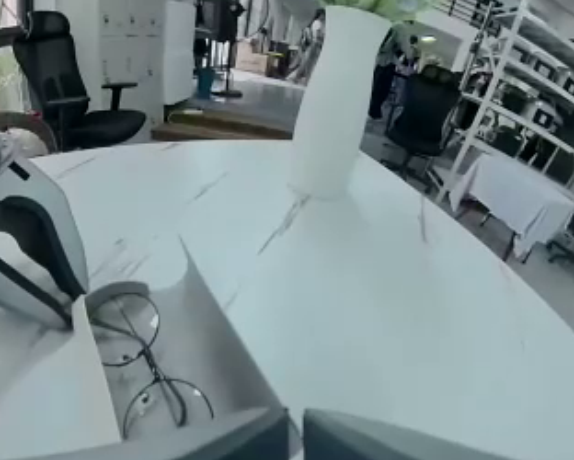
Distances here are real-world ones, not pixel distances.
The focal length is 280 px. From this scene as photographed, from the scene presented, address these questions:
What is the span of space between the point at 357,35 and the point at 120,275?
0.346 metres

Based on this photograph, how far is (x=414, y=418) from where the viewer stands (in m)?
0.153

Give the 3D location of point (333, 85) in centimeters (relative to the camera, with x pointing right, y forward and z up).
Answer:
(5.4, 32.0, 17.6)

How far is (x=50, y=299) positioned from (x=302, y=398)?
0.615 ft

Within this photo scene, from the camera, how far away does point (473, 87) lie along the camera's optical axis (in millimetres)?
2340

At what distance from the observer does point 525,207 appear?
146.2 cm

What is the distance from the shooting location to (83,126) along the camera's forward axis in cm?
140.6

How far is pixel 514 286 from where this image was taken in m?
0.303

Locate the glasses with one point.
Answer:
(140, 357)

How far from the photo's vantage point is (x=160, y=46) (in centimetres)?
224.5

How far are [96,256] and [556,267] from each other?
3.420m

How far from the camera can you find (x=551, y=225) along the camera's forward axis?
1507 millimetres

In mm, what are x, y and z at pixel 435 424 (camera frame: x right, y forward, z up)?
(106, 150, -135)

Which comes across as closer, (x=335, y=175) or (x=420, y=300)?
(x=420, y=300)

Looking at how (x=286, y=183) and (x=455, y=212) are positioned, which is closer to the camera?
(x=286, y=183)

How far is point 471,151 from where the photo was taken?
239.2 cm

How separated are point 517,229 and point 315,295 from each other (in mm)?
1949

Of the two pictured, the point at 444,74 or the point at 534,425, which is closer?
the point at 534,425
